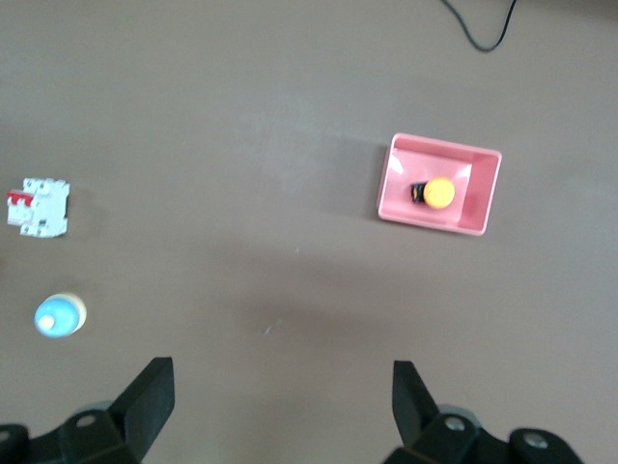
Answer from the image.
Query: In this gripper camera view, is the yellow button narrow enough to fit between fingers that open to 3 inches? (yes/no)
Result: Yes.
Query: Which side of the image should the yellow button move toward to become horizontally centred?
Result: Left.
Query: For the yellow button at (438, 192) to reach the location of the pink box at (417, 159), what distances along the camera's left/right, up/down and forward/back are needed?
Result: Left 0.1 inches; up 2.3 inches; forward 3.2 inches.
